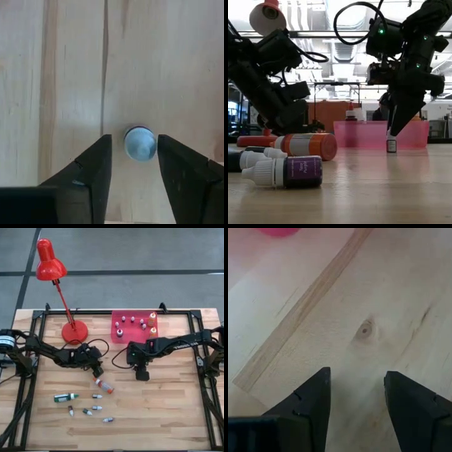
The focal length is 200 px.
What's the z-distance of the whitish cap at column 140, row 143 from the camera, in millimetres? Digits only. 113
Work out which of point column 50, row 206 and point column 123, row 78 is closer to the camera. point column 50, row 206
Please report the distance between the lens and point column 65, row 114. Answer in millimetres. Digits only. 143
